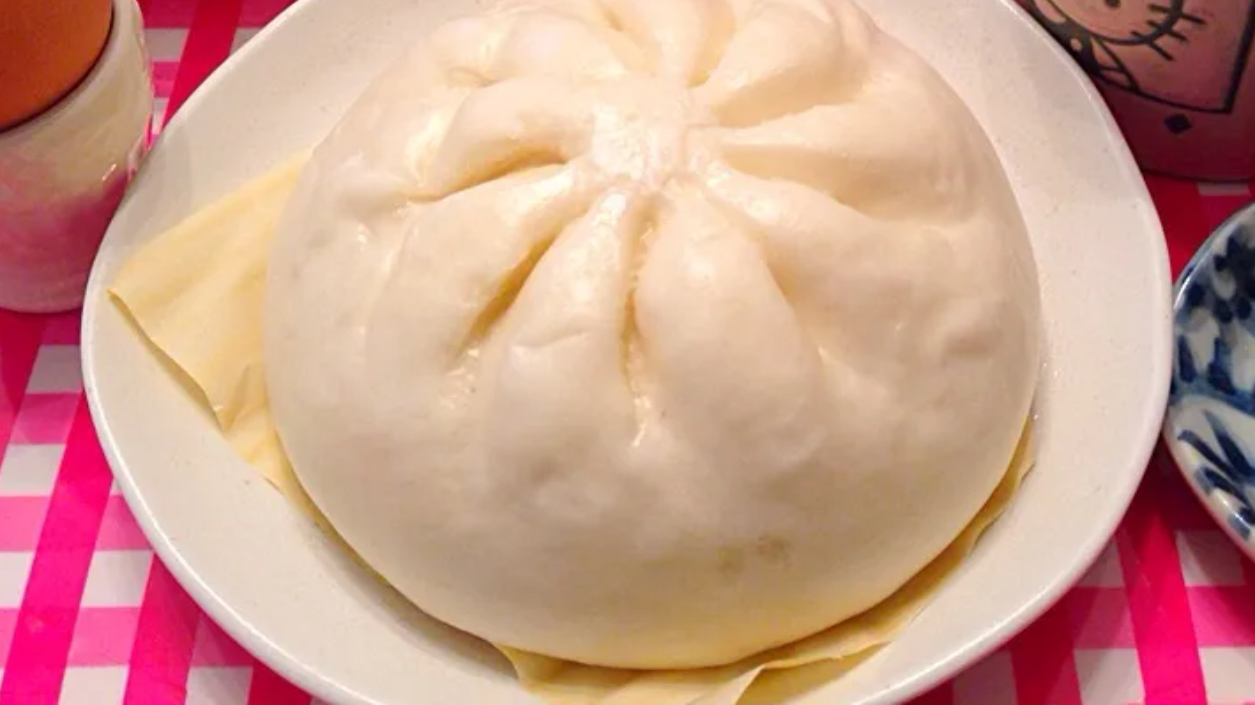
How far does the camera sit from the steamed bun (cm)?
27.8
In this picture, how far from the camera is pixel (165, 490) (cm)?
29.5
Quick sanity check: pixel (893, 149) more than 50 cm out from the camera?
No
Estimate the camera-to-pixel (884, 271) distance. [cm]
28.4
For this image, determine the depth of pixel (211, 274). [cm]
31.8
